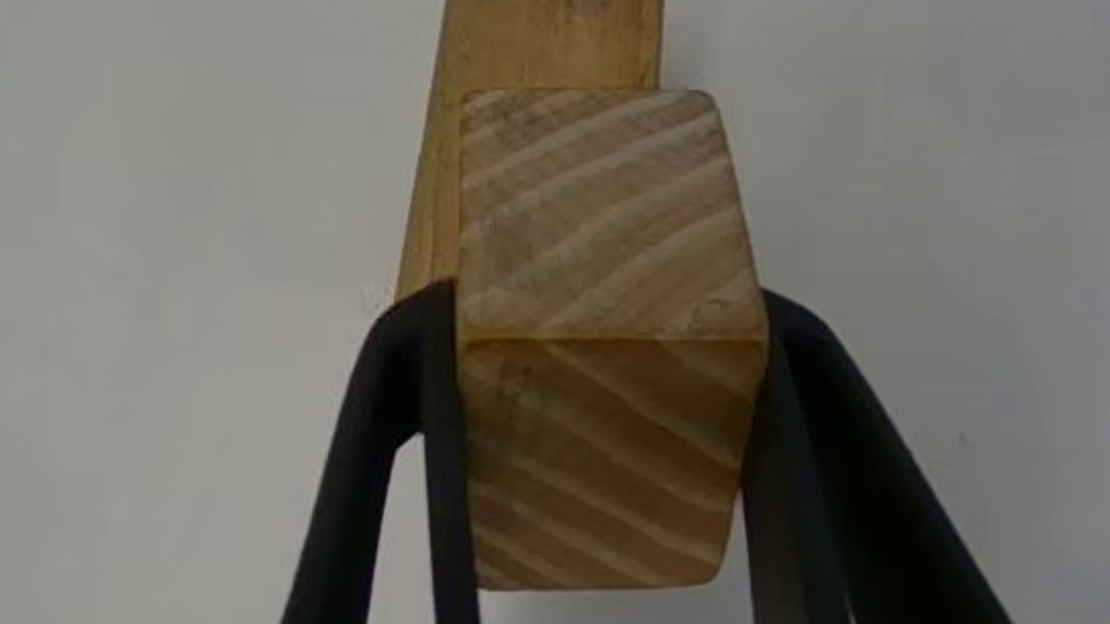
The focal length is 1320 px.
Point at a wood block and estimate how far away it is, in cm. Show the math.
Pixel: (660, 384)
Endpoints: (458, 339), (766, 339)
Apparent span = 766 - 458 = 308 px
True span: about 2.5 cm
Distance = focal length * true span / apparent span = 1320 * 2.5 / 308 = 10.7 cm
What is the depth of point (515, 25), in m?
0.17
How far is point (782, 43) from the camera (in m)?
0.21
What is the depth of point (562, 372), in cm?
10.9
